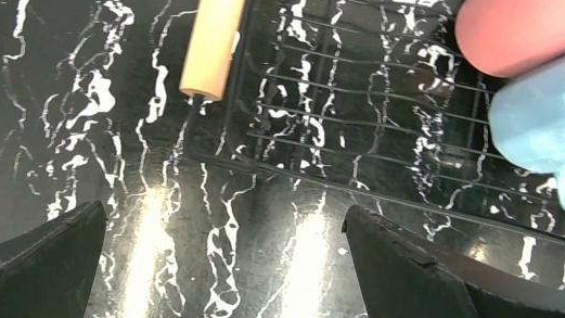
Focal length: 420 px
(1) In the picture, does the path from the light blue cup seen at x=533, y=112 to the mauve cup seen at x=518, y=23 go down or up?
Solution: up
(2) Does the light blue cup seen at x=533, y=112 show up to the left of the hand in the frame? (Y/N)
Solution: N
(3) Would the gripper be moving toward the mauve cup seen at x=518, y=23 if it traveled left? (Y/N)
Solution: N
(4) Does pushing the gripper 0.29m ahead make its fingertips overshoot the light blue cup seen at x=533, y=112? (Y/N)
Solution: Y
